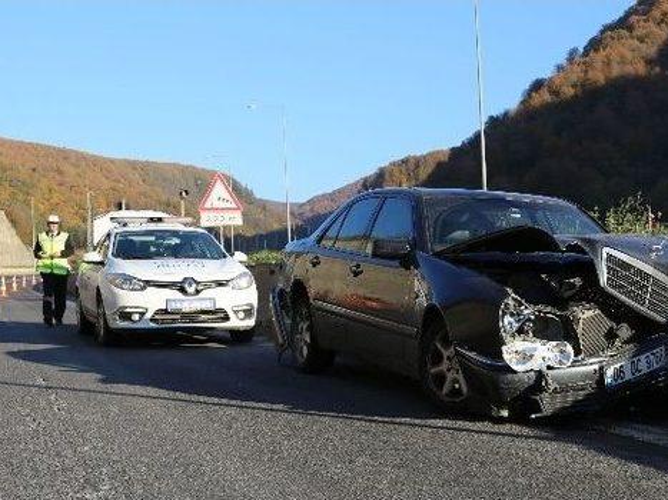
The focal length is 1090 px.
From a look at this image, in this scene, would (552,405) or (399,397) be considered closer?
(552,405)

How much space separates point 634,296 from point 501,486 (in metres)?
1.87

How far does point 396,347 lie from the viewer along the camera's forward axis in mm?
7661

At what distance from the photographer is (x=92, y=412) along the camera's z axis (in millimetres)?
7363

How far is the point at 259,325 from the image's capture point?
15394 mm

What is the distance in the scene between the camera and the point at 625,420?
22.4 ft

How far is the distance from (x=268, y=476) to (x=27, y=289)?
3568 centimetres

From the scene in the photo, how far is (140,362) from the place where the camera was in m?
10.7

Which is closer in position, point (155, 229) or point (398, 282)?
point (398, 282)

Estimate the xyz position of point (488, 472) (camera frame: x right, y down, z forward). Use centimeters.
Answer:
(75, 108, 534)

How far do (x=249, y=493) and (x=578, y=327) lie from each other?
236cm

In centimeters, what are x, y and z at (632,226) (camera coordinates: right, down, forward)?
(368, -29, 1355)

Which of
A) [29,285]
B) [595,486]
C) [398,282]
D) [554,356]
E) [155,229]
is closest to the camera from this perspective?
[595,486]

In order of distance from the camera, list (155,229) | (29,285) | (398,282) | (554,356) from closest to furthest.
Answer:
(554,356) → (398,282) → (155,229) → (29,285)

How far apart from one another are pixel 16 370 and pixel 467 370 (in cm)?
496

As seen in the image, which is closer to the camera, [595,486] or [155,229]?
[595,486]

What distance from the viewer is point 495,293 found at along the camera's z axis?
21.0 feet

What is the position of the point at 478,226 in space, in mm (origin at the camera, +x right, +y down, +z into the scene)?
(1020, -167, 7736)

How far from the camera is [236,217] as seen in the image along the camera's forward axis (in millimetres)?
21041

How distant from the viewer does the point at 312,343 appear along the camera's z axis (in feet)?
30.8

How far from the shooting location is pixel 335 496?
4869mm

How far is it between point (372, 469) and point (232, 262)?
7909 millimetres

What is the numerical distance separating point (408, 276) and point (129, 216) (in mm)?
21582
